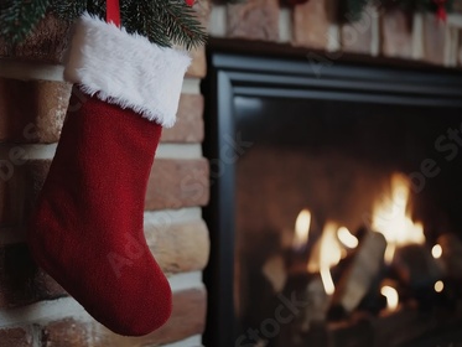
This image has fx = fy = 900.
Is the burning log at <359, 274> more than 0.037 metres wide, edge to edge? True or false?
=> true
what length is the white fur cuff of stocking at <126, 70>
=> 0.17 metres
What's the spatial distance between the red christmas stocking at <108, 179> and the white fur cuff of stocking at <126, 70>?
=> 0.16 metres
